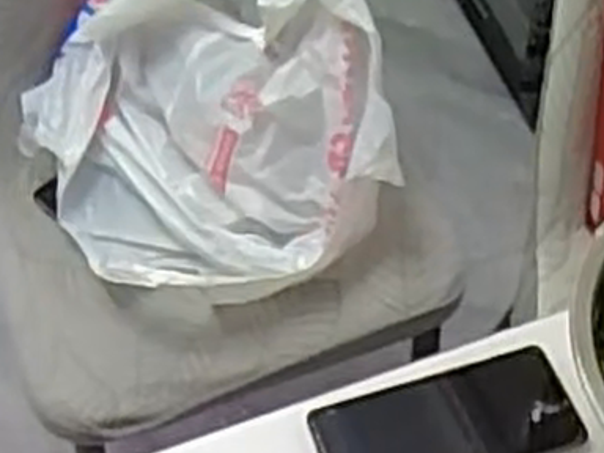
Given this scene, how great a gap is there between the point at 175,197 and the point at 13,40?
0.254m

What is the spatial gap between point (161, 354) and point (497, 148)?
3.152 ft

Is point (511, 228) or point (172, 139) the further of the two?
point (511, 228)

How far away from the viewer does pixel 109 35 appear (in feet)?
3.973

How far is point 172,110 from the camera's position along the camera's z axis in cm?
117.8

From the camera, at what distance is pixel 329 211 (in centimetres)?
116.0

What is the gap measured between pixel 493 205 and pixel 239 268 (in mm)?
853

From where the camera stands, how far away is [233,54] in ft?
3.944

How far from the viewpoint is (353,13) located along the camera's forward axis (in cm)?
112.8

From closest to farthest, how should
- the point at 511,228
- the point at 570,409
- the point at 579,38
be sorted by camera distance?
the point at 570,409 → the point at 579,38 → the point at 511,228

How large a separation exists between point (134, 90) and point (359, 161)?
0.290 metres

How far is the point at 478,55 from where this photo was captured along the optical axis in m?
2.097

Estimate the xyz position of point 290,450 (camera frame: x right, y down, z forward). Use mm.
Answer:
(-7, 138, 742)

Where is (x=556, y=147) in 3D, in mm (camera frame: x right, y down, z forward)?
(247, -78, 1180)

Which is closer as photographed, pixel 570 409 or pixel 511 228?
pixel 570 409

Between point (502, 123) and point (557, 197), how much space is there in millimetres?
805

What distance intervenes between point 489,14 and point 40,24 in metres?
0.978

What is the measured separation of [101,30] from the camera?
3.967ft

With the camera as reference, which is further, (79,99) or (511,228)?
(511,228)

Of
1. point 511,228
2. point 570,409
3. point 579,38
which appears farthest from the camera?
point 511,228

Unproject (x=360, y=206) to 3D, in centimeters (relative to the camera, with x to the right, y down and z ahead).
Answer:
(5.6, -1.9, 114.8)

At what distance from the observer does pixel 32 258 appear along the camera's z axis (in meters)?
1.162

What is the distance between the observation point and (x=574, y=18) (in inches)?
43.80
